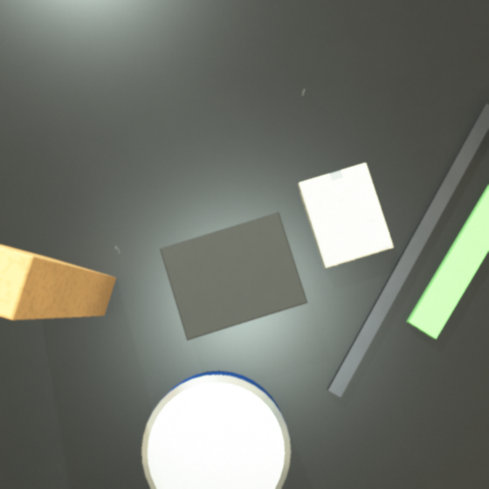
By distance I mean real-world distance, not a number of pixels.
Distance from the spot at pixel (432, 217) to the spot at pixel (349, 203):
5 cm
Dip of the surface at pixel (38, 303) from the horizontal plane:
90°
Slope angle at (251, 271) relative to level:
0°
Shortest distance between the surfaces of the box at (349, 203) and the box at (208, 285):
2 cm
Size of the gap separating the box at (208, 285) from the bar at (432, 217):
4 cm
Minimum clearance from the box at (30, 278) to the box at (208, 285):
3 cm
